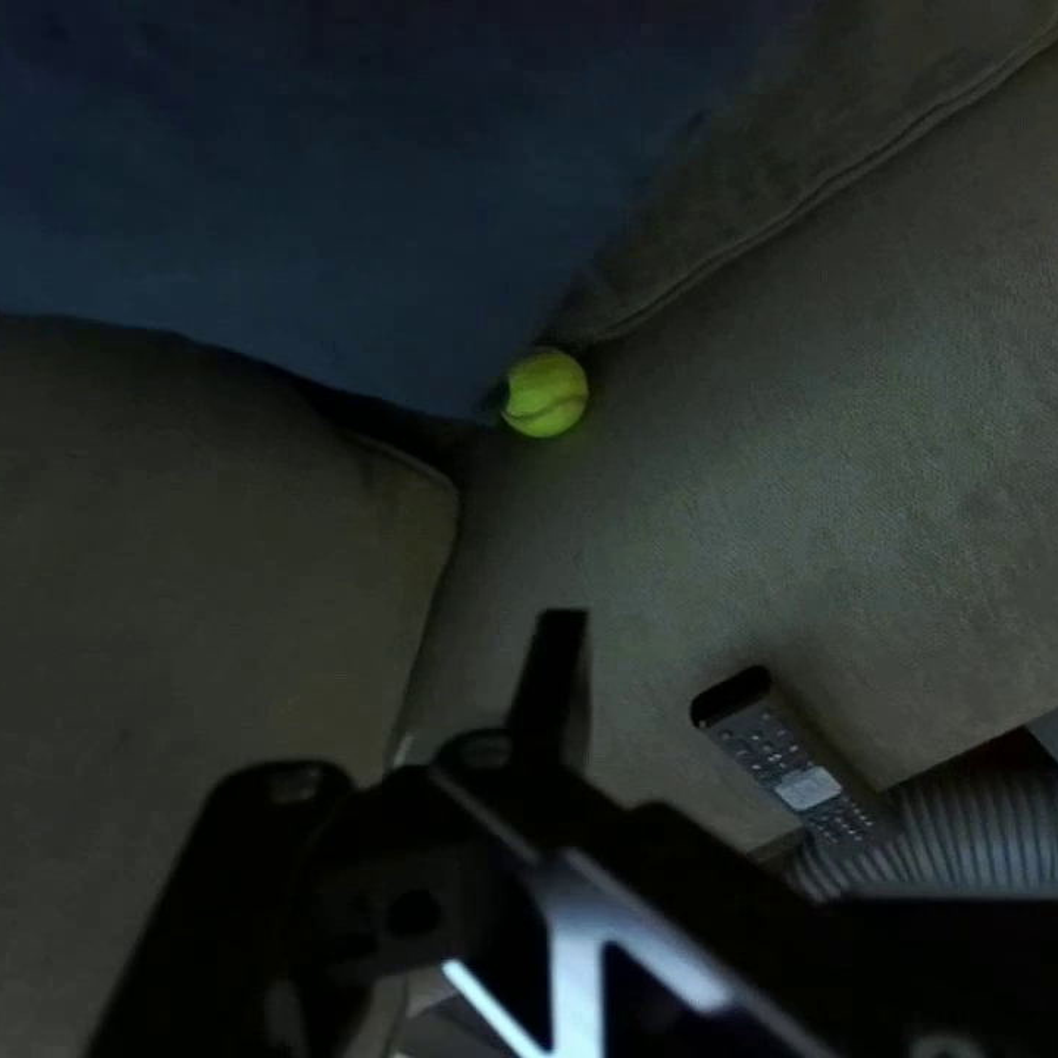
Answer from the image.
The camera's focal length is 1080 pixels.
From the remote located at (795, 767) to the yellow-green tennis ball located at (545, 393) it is 0.289 metres.
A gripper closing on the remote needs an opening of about 0.046 metres.
